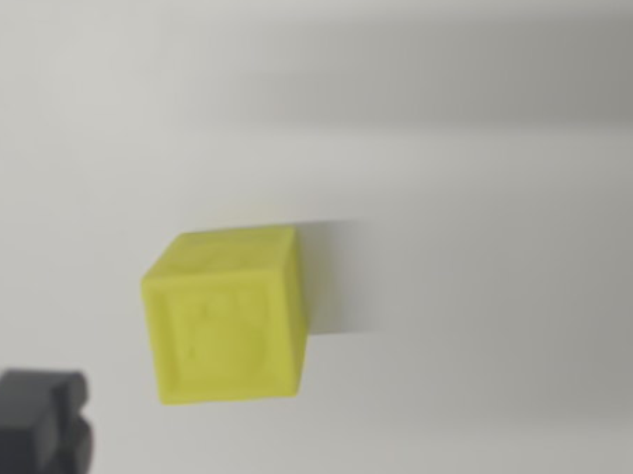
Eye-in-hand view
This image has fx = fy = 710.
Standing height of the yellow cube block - 50 mm
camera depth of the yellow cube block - 278 mm
